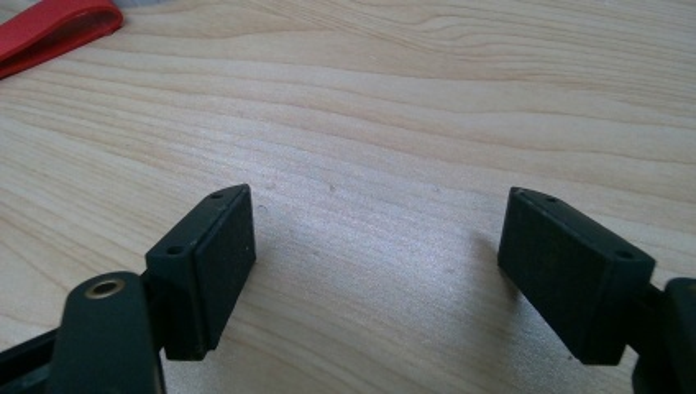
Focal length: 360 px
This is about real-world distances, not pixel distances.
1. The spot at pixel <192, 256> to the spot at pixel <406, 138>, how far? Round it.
8 centimetres
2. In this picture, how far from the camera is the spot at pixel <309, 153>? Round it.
12 centimetres
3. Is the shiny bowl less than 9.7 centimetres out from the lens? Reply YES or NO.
Not in view
